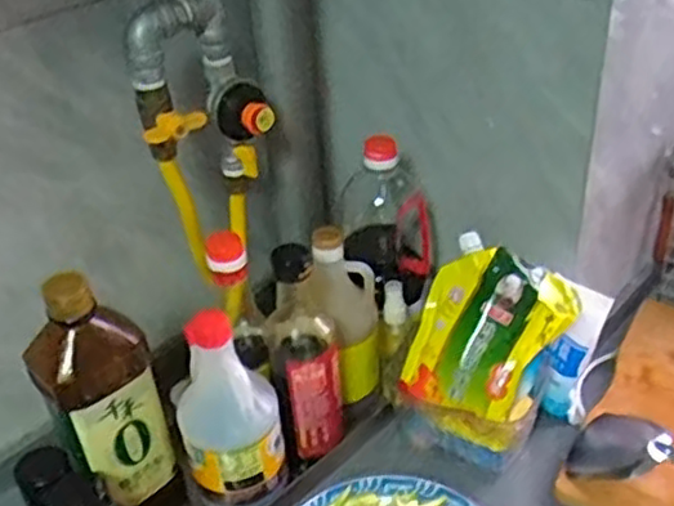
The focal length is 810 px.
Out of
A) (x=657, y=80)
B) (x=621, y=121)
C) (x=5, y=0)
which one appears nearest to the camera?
(x=5, y=0)

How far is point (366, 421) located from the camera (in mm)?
831

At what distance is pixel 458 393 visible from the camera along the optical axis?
746 millimetres

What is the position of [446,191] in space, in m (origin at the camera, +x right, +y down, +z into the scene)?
(0.119, -0.067, 0.882)

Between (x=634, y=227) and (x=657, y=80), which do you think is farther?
(x=657, y=80)

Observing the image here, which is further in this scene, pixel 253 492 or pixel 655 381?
pixel 655 381

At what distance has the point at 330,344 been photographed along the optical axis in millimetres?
745

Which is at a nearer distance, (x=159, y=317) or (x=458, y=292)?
(x=458, y=292)

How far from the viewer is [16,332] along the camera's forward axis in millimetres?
767

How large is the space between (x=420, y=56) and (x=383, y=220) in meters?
0.178

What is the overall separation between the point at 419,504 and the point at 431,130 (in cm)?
38.4

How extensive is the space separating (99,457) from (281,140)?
1.160 feet

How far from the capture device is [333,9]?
2.885ft

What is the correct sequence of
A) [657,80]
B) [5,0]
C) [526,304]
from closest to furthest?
[5,0]
[526,304]
[657,80]

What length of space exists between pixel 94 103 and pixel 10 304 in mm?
196

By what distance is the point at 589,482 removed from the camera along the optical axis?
2.449 feet

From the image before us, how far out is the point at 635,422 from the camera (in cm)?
78.8

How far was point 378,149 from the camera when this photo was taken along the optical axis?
793 millimetres

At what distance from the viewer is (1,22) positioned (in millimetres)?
675

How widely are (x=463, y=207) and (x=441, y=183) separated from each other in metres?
0.036

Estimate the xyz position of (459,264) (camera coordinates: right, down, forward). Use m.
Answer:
(0.117, 0.011, 0.771)

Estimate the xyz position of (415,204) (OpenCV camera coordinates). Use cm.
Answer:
(8.3, -5.1, 85.0)

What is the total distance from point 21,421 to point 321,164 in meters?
0.424
